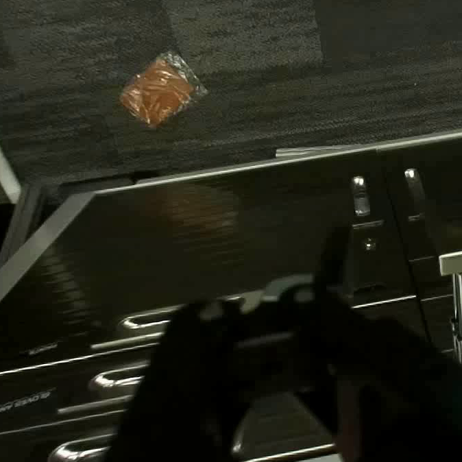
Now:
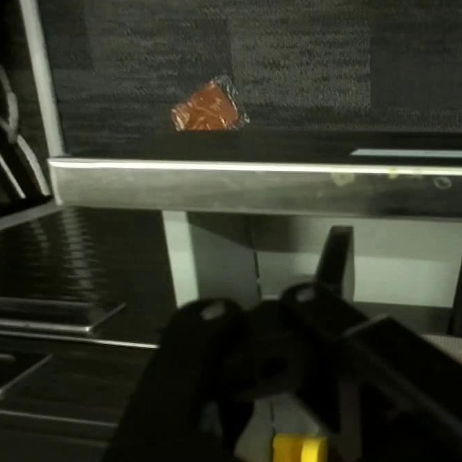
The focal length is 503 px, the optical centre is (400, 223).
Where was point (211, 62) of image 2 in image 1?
[152, 39]
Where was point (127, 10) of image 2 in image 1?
out of view
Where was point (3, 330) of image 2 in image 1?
hidden
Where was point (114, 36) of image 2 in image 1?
[32, 27]
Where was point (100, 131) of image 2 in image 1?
[42, 129]
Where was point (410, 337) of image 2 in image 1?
on the gripper
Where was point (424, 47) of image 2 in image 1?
out of view
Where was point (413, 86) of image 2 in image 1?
[359, 34]
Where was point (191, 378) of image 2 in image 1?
on the gripper
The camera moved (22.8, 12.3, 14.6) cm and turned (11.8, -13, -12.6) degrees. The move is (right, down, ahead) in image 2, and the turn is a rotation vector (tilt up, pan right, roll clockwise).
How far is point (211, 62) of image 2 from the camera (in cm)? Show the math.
Match in image 1: (152, 39)
Lens distortion: small
Without the rotation = (152, 39) rotated by (-11.8, 13, 12.6) degrees = (319, 127)
Disparity in x = 319 - 211 = 108 px
Pixels from centre = 319 - 400 = -81 px
Depth = (focal length * move right - pixels from centre * move ahead) / disparity = (503 * 22.8 - (-81) * 14.6) / 108 = (11468.4 - (-1182.6)) / 108 = 12651 / 108 = 117.1 cm
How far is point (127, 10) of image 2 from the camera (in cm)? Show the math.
Match in image 1: out of view, so can't triangulate
Estimated depth ≈ 116.1 cm
